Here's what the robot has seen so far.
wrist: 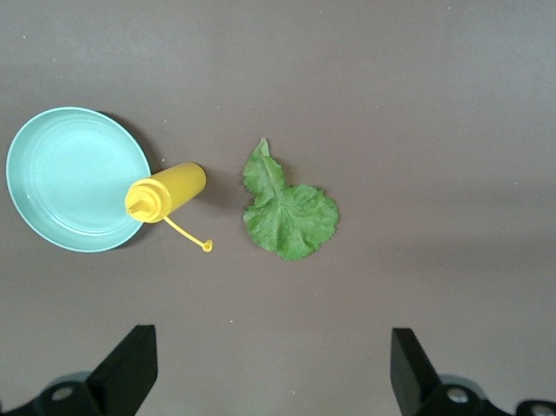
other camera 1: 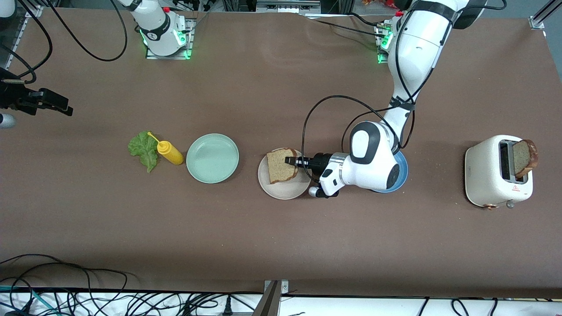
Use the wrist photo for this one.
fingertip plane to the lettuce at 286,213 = 38.6cm.
